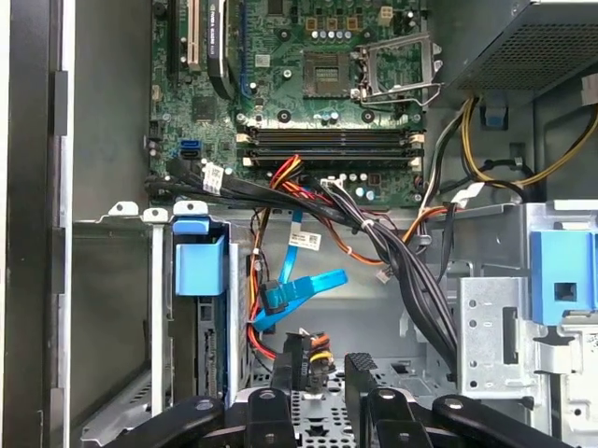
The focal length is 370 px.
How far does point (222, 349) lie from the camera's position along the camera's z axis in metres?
0.20

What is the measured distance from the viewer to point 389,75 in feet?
1.09

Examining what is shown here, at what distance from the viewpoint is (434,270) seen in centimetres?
28.0

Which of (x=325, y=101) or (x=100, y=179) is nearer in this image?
(x=100, y=179)

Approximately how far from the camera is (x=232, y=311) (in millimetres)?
197

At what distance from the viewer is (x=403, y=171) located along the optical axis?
0.33 metres

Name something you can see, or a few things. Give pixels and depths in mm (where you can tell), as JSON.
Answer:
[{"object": "blue flat wire", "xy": [301, 288]}, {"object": "motherboard", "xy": [327, 84], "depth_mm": 331}, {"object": "disk", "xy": [207, 348], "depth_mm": 192}]

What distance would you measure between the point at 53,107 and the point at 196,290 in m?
0.11

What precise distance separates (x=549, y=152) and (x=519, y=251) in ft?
0.62

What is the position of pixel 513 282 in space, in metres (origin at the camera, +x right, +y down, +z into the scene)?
(0.108, 0.027, 0.184)

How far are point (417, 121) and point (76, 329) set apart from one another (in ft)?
1.00

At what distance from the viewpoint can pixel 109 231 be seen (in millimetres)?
262

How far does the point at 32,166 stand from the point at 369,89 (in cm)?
26.4

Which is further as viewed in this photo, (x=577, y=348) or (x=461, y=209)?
(x=461, y=209)

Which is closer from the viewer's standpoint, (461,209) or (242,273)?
(242,273)

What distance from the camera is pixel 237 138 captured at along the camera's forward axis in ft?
1.02

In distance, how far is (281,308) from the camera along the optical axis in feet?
0.76

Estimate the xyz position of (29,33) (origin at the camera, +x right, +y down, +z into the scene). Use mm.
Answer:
(-126, -92, 173)
